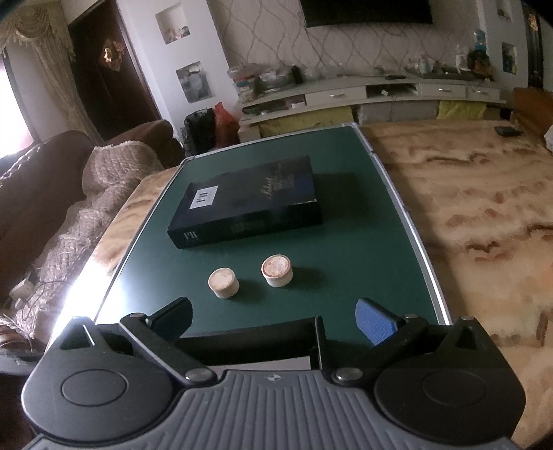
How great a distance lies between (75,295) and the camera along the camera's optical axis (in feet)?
1.504

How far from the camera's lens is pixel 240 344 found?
0.842 ft

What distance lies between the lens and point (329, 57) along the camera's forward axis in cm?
162.8

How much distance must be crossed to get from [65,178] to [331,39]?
6.862 ft

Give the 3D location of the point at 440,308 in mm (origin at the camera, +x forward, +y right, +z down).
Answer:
(249, 194, 82)

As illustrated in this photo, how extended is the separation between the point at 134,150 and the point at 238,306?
119.4 cm

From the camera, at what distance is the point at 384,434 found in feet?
0.110

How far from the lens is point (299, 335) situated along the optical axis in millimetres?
246

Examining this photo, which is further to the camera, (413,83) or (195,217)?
(413,83)

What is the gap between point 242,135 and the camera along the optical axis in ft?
6.012

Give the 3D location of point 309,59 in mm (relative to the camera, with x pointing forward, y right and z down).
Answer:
(1655, 273, -1396)

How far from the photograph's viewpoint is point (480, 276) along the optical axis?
0.267 m

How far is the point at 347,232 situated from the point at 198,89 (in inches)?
79.14

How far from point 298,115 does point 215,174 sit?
4.425 ft

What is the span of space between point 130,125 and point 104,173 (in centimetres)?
135.4

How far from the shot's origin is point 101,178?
1.167 meters

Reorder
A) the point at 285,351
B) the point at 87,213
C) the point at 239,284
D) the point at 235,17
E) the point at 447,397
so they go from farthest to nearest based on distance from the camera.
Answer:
the point at 235,17 > the point at 87,213 > the point at 239,284 > the point at 285,351 > the point at 447,397

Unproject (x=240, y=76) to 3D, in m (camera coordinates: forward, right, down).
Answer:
(1.650, -0.256, -1.208)

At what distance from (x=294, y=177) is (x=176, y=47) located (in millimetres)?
1968

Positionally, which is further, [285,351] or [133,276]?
[133,276]

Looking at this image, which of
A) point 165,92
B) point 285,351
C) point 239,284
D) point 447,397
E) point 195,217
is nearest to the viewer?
point 447,397

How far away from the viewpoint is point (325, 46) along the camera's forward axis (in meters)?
1.568
